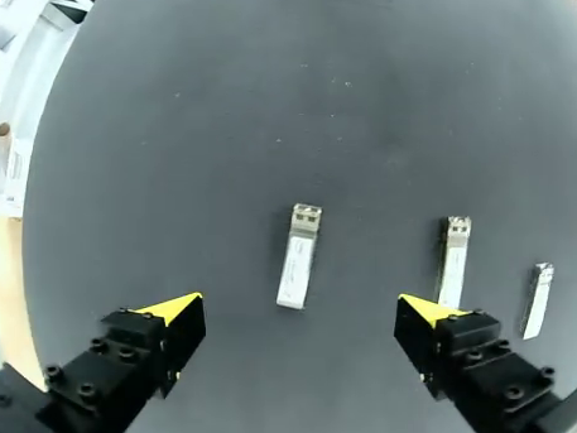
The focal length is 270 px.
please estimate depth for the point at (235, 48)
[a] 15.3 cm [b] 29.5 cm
a
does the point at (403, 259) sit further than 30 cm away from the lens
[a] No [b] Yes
a
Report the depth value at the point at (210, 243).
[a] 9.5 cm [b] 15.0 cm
b
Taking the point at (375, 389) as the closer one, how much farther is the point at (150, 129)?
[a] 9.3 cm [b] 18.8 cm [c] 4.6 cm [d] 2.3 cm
d
